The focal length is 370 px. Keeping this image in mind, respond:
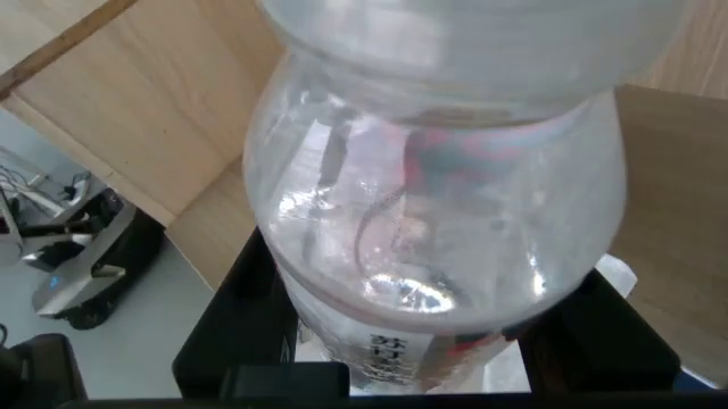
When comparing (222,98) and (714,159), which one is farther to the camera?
(222,98)

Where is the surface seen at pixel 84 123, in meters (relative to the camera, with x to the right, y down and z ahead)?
(-0.342, -0.096, 0.455)

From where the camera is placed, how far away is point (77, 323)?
4.237ft

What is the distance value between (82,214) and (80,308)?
40.7 centimetres

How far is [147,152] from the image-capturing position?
516mm

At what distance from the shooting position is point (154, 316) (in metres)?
1.29

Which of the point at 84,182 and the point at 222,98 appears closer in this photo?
the point at 222,98

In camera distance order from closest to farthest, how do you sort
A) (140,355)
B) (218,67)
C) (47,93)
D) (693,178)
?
(693,178) → (47,93) → (218,67) → (140,355)

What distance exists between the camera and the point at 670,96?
1.279 feet

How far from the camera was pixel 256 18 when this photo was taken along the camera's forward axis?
0.54 meters

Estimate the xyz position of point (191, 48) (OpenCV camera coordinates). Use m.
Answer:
(-0.231, -0.208, 0.502)

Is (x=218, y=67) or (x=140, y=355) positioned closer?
(x=218, y=67)

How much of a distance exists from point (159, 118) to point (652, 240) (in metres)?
0.58

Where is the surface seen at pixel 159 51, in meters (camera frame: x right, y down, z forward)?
(-0.262, -0.194, 0.480)

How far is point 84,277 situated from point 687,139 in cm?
158.5

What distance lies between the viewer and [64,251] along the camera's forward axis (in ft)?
4.37

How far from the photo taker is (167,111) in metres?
0.51

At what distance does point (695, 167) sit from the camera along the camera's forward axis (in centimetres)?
34.2

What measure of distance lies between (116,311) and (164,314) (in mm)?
234

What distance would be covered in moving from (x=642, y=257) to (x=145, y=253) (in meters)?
1.52

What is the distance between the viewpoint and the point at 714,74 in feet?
1.15

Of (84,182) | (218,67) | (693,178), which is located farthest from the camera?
(84,182)

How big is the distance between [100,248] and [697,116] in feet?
5.24
